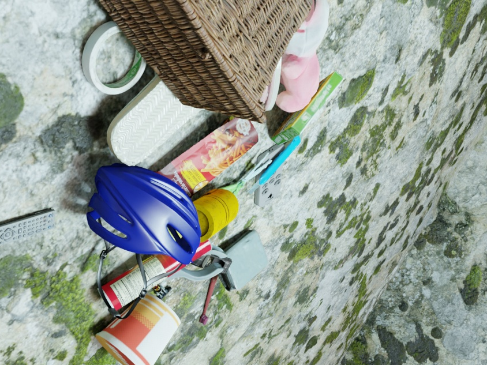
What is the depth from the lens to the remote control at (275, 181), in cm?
115.9
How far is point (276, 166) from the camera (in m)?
1.10
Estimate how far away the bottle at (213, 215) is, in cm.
97.3
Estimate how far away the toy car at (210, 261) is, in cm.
111.6
